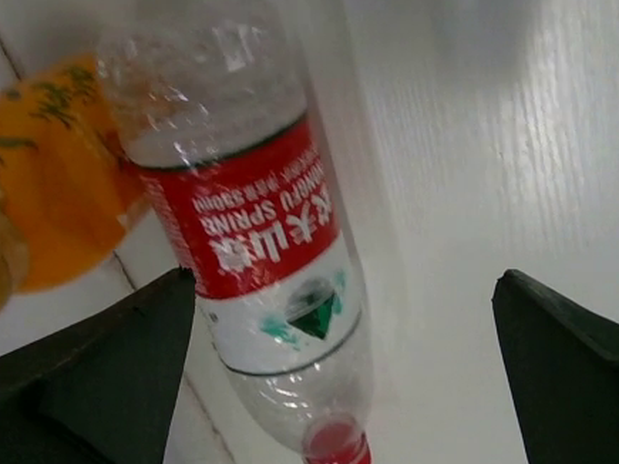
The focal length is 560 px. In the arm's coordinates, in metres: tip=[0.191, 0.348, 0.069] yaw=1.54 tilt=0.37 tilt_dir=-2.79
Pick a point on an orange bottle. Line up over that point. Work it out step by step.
Orange bottle: at (23, 192)
Going straight down, the gripper lands at: (375, 148)
Offset right in the picture ≈ -0.093 m
Offset up in the picture ≈ 0.016 m, ignoring height (the point only appears below the landing spot because of the viewpoint)
Picture right, in the arm's axes = (cos(yaw), sin(yaw)) = (cos(1.54), sin(1.54)) = (0.031, 1.000)
Picture up, in the arm's axes = (-sin(yaw), cos(yaw)) = (-1.000, 0.031)
Move = offset right * picture right + offset up * picture up = -0.093 * (0.031, 1.000) + 0.016 * (-1.000, 0.031) = (-0.019, -0.093) m
Target = tip + move = (0.191, 0.348) + (-0.019, -0.093) = (0.172, 0.255) m
Distance to move = sqrt((-0.019)^2 + (-0.093)^2) = 0.095 m
Lined up to begin with (within 0.02 m)? 0.095 >= 0.02, so no
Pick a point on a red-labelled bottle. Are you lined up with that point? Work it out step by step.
Red-labelled bottle: at (251, 242)
Going straight down, the gripper lands at: (375, 148)
Offset right in the picture ≈ -0.034 m
Offset up in the picture ≈ -0.009 m
Picture right, in the arm's axes = (cos(yaw), sin(yaw)) = (cos(1.54), sin(1.54)) = (0.031, 1.000)
Picture up, in the arm's axes = (-sin(yaw), cos(yaw)) = (-1.000, 0.031)
Move = offset right * picture right + offset up * picture up = -0.034 * (0.031, 1.000) + (-0.009) * (-1.000, 0.031) = (0.008, -0.034) m
Target = tip + move = (0.191, 0.348) + (0.008, -0.034) = (0.199, 0.314) m
Distance to move = sqrt(0.008^2 + (-0.034)^2) = 0.035 m
Lined up (within 0.02 m)? 0.035 >= 0.02, so no
